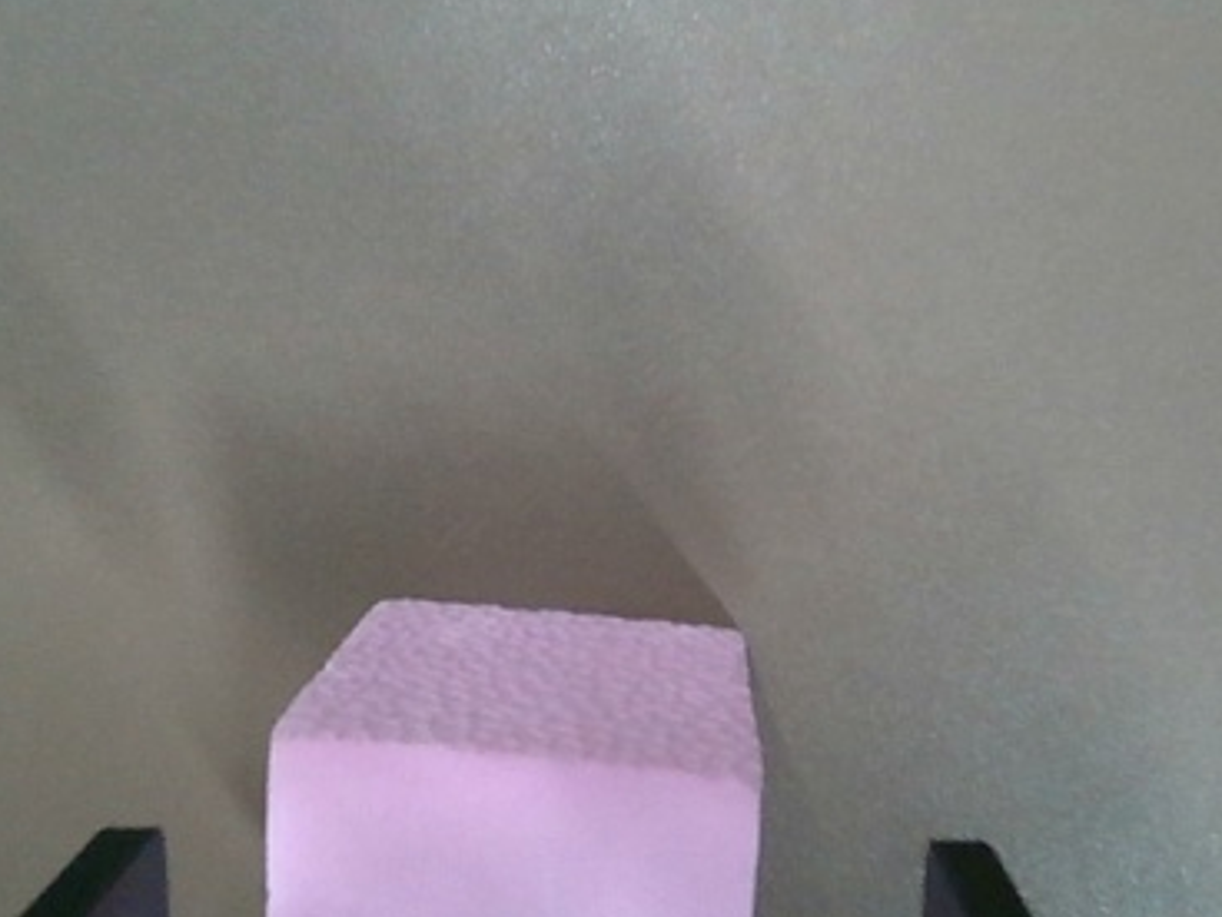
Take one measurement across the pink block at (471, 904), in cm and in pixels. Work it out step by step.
Actual size ~ 5.8 cm
Edge pixels: (265, 900), (747, 910)
Size in the image = sqrt((747 - 265)**2 + (910 - 900)**2) = 482 px
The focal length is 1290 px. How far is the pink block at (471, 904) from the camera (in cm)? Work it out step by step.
Distance = focal length * actual size / size in the image = 1290 * 5.8 / 482 = 15.5 cm
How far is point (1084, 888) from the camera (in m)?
0.214
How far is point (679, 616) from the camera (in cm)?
21.1
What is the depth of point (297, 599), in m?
0.214
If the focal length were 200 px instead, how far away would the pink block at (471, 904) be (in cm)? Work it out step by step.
Distance = focal length * actual size / size in the image = 200 * 5.8 / 482 = 2.4 cm
